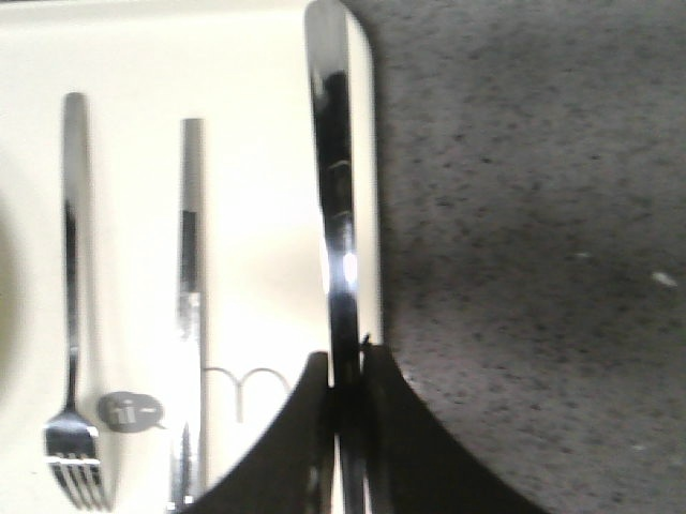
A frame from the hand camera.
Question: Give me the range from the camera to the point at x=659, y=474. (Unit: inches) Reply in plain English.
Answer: It's 8.0in away.

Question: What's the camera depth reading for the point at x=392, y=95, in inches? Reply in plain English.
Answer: That's 8.7in.

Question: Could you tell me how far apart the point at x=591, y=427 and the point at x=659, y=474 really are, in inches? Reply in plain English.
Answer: About 1.2in.

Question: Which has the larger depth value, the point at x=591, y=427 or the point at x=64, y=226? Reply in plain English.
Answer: The point at x=64, y=226 is further.

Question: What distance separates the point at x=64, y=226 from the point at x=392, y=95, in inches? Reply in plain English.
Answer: They're about 6.2in apart.

